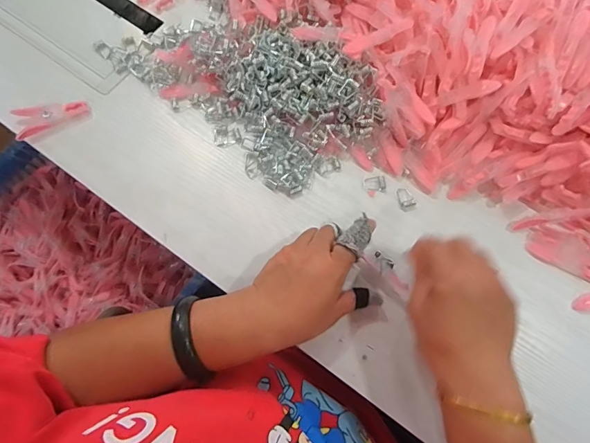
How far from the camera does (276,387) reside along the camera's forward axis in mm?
370

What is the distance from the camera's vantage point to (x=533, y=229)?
1.357 feet

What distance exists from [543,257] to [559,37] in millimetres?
220

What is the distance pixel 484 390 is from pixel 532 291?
16.9 centimetres

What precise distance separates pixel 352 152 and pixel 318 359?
0.718 ft

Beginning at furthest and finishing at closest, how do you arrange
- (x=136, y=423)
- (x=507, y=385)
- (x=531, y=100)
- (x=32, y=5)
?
(x=32, y=5) → (x=531, y=100) → (x=507, y=385) → (x=136, y=423)

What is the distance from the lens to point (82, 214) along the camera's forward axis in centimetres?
82.5

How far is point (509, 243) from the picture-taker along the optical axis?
0.414 m

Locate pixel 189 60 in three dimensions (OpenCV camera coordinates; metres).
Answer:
(-0.120, -0.183, 0.453)

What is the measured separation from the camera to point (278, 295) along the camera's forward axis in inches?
12.97

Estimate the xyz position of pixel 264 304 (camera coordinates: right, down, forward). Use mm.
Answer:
(-25, 68, 327)

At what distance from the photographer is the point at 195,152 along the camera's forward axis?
1.446 feet

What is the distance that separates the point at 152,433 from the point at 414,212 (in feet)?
1.009

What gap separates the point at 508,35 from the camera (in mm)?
402

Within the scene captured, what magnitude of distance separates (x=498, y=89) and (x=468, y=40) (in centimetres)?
5.8

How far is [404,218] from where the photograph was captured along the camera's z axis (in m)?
0.416

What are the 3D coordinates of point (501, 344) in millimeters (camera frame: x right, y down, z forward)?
(154, 91, 296)

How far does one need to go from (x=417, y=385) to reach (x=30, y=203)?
0.822 metres

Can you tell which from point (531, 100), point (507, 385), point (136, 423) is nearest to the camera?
point (136, 423)

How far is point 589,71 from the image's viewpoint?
392 millimetres

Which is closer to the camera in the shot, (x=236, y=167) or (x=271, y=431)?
(x=271, y=431)

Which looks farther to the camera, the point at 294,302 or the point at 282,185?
the point at 282,185

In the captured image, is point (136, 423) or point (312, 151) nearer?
point (136, 423)
